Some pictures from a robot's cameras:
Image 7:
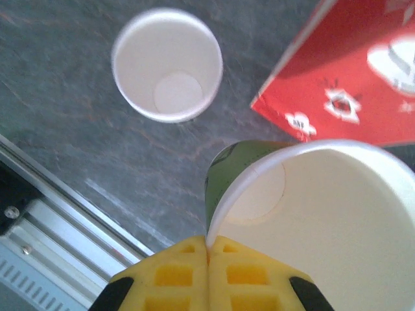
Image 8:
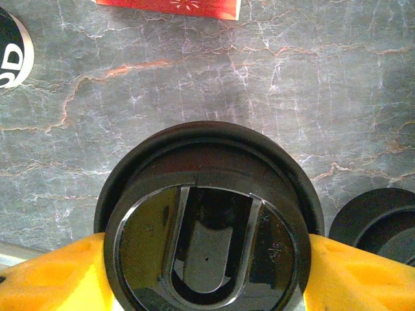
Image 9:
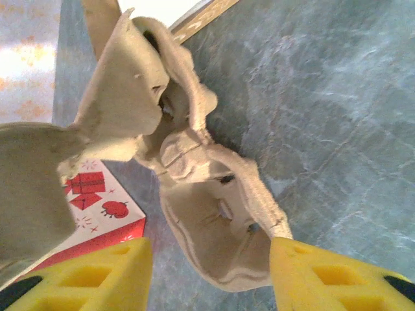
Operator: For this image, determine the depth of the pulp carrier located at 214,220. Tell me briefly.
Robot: Estimated at 220 mm.
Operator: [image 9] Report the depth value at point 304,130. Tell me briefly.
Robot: It's about 175 mm away.
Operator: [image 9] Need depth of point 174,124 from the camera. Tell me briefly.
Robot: Estimated at 194 mm.
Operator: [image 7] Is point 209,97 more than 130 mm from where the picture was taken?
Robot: Yes
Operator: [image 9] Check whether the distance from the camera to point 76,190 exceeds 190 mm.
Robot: Yes
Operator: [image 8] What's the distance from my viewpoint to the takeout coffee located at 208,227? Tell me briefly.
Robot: I'd estimate 84 mm.
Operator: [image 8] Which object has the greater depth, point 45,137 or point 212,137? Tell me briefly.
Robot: It's point 45,137.
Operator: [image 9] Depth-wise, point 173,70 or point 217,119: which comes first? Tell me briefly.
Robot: That's point 173,70.
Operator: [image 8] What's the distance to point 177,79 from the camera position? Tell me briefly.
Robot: Roughly 199 mm from the viewpoint.
